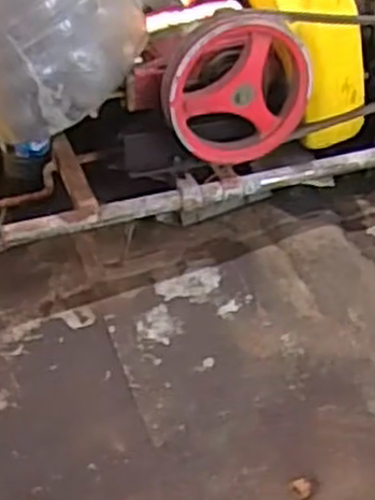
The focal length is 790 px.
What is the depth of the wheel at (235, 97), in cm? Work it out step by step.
Edge pixels: (236, 11), (235, 165)
Physical span ≈ 19.3 cm
Apparent span = sqrt((236 - 235)^2 + (165 - 11)^2) = 154 px
Depth = focal length * physical span / apparent span = 790 * 19.3 / 154 = 99.0 cm
